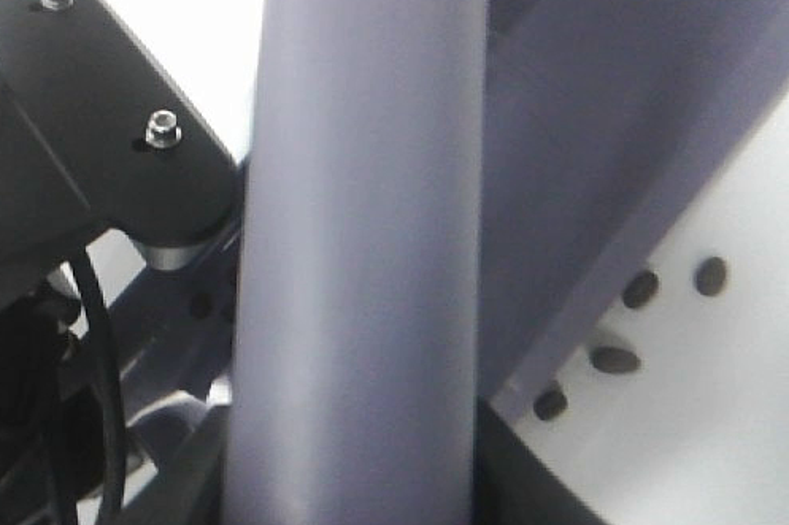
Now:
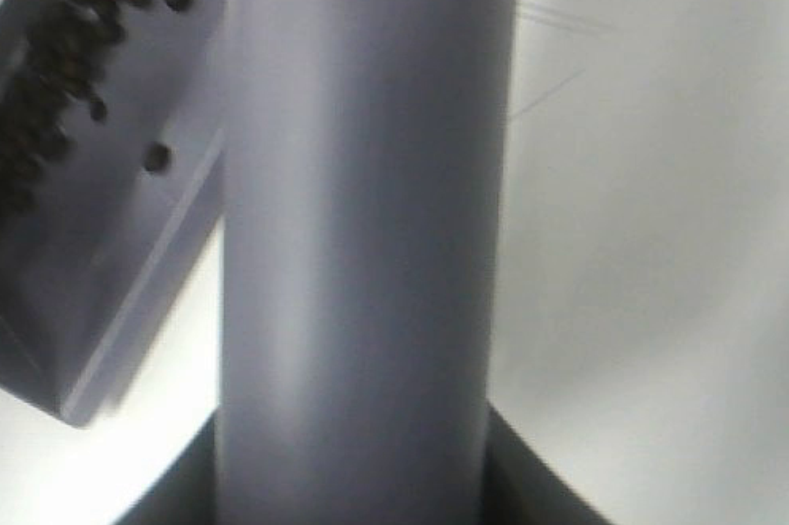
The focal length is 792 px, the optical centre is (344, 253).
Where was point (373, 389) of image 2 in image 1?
moved
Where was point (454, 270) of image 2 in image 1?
moved
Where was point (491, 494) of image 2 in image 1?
on the gripper
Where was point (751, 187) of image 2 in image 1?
out of view
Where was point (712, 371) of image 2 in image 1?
out of view
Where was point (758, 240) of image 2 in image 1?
out of view
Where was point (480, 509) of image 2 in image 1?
on the gripper
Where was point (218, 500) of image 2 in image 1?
on the gripper
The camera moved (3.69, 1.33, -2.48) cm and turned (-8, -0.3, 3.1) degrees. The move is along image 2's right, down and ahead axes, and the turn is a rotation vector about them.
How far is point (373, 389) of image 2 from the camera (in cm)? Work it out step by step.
Same point in image 1: it moved, so can't triangulate
Depth ≈ 8.2 cm
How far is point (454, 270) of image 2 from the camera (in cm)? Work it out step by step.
Same point in image 1: it moved, so can't triangulate
Depth ≈ 8.4 cm
